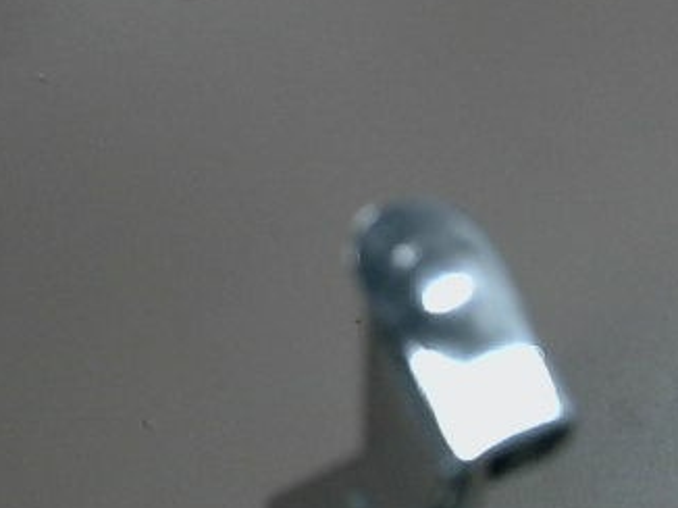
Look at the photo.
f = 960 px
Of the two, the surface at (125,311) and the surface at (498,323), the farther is the surface at (125,311).
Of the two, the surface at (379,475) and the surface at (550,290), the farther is the surface at (550,290).
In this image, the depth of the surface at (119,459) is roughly 35.3 cm.
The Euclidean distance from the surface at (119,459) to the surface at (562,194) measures 22.6 cm.
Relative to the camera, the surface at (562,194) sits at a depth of 43.9 cm.
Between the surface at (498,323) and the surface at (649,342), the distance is 28.0 cm.
